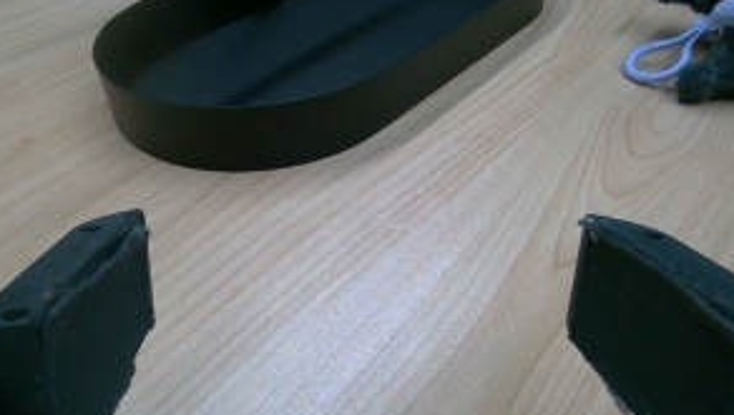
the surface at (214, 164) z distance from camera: 0.222 meters
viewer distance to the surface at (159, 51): 0.293 meters
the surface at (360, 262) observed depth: 0.187 meters
